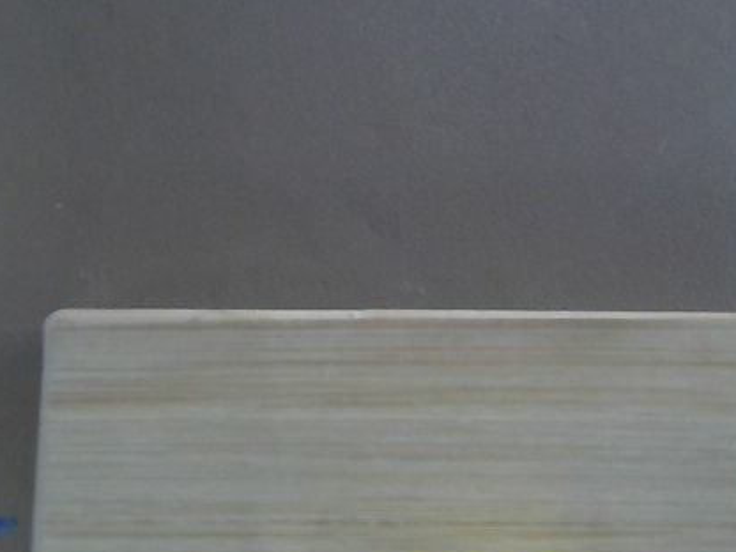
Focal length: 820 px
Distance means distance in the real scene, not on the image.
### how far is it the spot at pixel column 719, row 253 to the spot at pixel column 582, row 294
Approximately 3.2cm

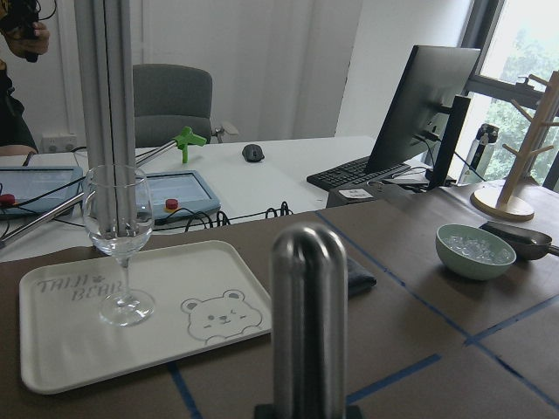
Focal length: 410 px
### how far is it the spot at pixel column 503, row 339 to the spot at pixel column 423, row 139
Approximately 71.9cm

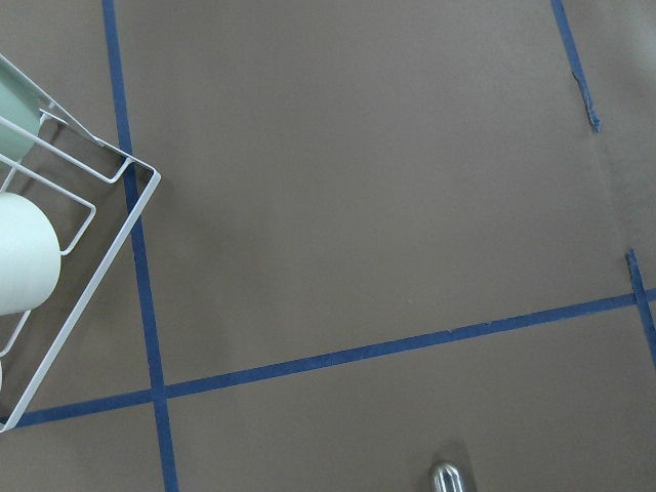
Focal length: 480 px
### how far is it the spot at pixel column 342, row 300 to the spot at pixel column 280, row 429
Approximately 11.1cm

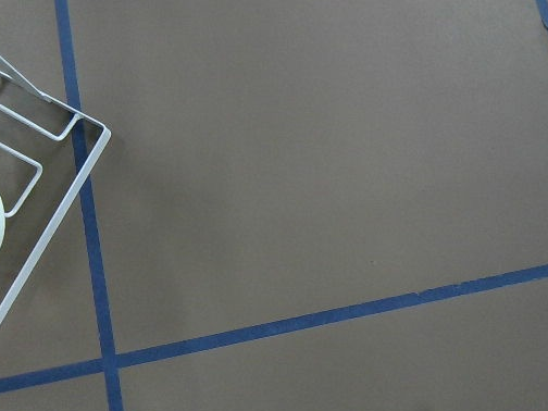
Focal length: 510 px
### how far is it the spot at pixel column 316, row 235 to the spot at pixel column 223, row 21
Approximately 19.3cm

